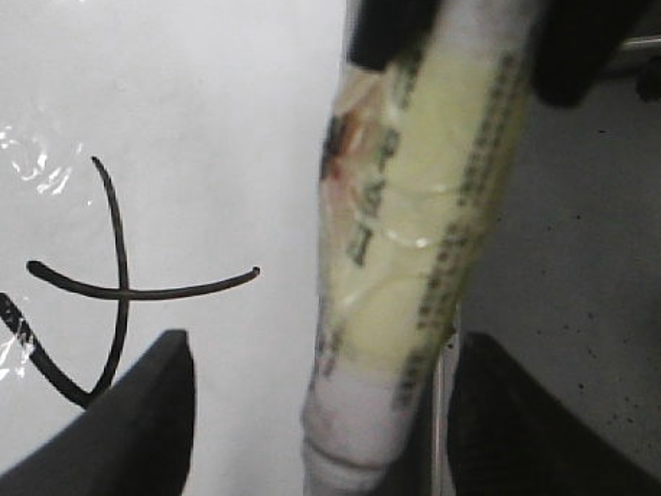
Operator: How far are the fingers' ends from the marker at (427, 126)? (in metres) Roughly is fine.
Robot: roughly 0.05m
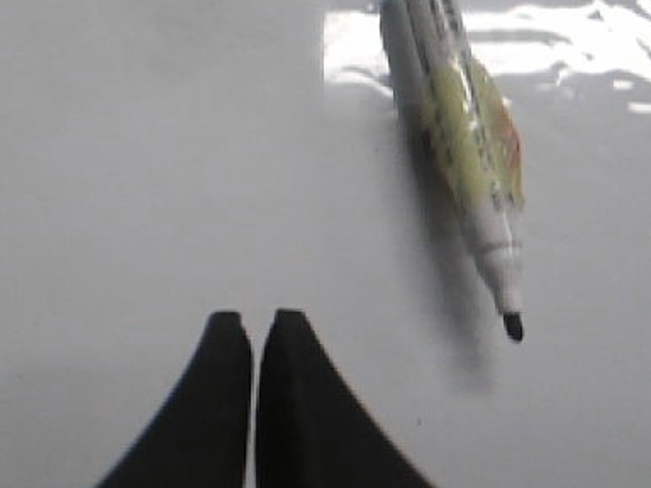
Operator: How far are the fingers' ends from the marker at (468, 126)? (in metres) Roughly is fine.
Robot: roughly 0.15m
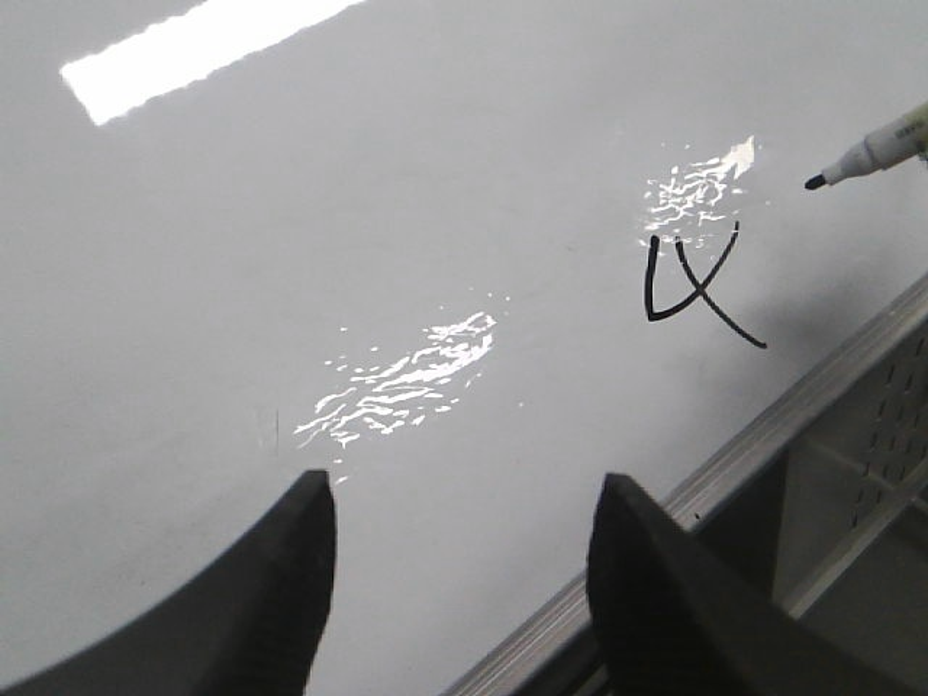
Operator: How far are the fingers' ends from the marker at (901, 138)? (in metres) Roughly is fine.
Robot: roughly 0.23m
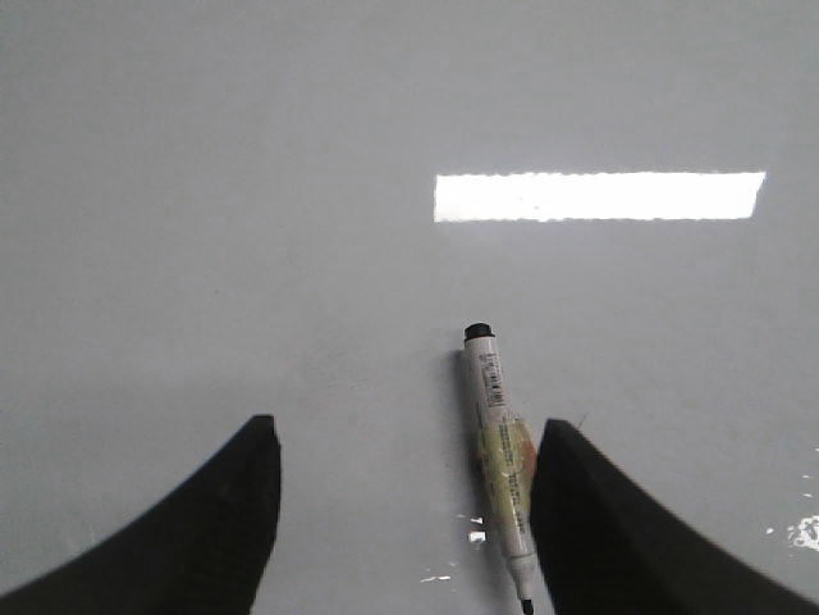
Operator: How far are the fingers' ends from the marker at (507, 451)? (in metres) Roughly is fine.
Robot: roughly 0.19m
